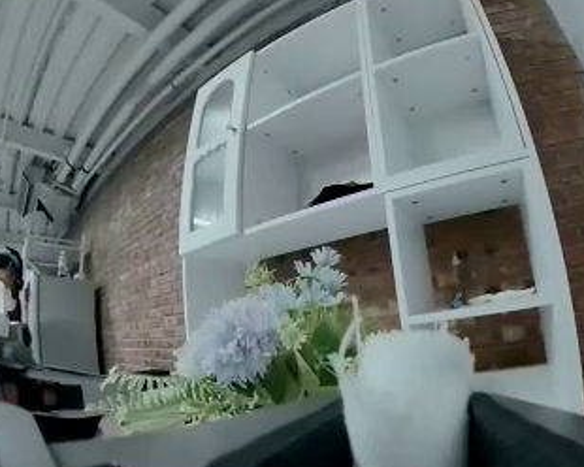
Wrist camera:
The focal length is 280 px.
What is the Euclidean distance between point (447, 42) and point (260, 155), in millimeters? Best guess: 604 millimeters.
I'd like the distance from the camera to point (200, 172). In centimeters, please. Around 97.4 centimeters.
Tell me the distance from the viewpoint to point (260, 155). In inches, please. Point (260, 155) sits about 35.7 inches away.
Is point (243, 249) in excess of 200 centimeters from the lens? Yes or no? no
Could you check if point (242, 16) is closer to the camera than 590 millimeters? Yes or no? no
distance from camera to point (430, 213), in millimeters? Close to 602 millimeters.
